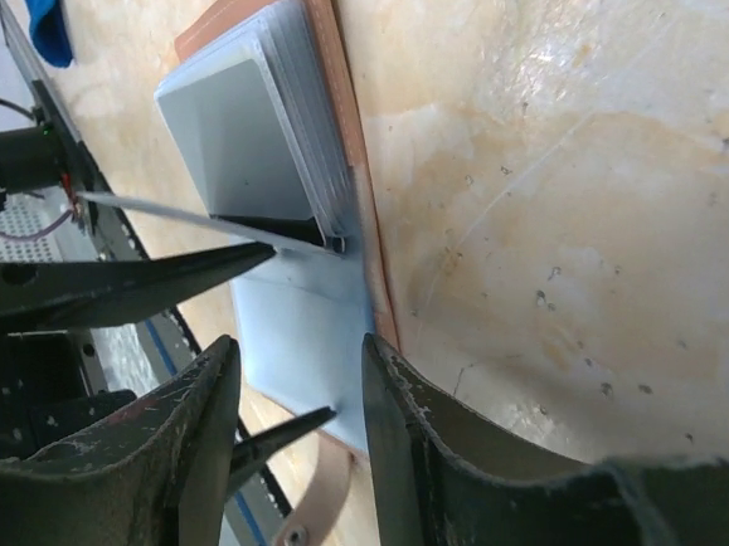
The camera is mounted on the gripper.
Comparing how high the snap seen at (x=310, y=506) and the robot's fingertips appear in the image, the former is lower.
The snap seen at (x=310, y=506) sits 97 mm from the gripper's fingertips.
